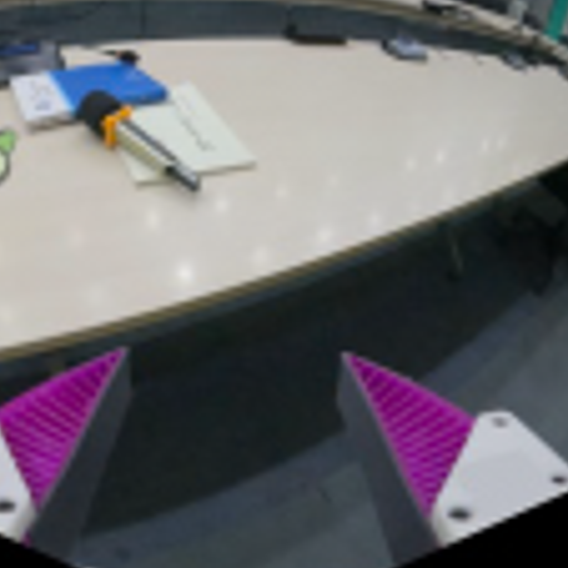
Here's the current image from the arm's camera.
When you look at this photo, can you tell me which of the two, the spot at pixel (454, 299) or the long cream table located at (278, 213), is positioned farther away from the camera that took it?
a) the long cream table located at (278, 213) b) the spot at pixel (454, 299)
b
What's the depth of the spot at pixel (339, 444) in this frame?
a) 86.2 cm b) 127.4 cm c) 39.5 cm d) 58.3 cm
b
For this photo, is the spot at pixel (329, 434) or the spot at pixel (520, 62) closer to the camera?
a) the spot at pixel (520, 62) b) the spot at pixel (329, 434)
b
